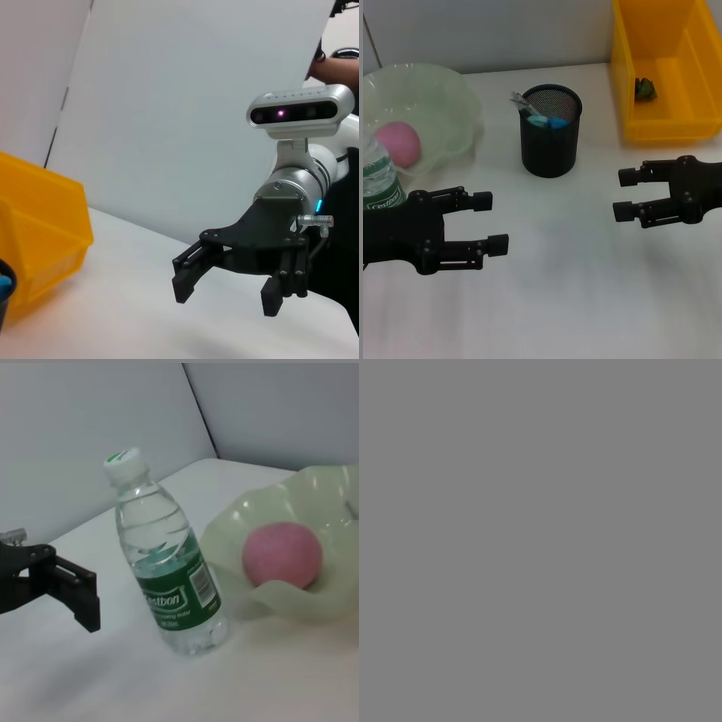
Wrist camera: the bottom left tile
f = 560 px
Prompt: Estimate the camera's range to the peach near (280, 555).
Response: approximately 470 millimeters

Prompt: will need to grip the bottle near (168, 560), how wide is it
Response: approximately 58 millimeters

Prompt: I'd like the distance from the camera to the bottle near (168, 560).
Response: approximately 445 millimeters

